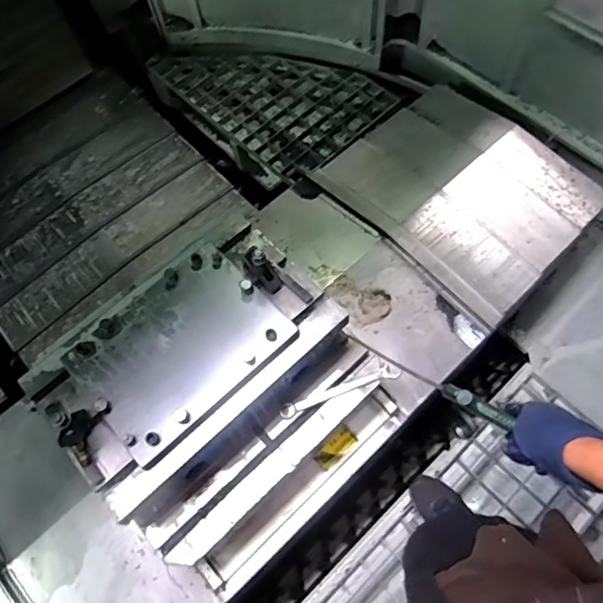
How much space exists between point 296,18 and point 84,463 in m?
1.54

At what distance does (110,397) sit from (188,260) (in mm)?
319

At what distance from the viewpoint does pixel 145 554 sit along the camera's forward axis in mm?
1164

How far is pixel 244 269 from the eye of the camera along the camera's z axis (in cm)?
111.6

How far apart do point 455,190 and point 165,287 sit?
0.87 metres

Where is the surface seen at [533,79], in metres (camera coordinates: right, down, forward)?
(0.700, -0.672, 1.587)

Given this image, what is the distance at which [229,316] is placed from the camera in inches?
42.04

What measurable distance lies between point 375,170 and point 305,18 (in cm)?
63.6

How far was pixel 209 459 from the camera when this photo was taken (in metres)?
1.04

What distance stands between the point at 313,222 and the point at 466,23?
0.83 m

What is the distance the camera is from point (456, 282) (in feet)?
4.57

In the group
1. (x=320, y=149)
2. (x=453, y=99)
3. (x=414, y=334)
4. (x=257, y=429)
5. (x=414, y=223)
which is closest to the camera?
(x=257, y=429)

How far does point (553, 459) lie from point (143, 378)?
73.8 cm

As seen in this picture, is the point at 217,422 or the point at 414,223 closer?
the point at 217,422

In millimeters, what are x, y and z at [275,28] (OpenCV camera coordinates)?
(-90, -948, 1821)

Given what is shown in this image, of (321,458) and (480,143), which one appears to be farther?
(480,143)

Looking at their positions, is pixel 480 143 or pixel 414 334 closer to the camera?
pixel 414 334

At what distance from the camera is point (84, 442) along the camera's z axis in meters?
0.96

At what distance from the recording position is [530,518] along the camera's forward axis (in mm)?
1303

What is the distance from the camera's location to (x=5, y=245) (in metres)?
1.79

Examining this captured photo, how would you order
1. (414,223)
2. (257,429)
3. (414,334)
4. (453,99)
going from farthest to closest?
(453,99) → (414,223) → (414,334) → (257,429)

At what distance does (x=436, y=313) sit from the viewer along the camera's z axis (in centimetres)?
134.6

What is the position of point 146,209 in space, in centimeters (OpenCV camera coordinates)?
(-54.3, -32.2, 183.6)
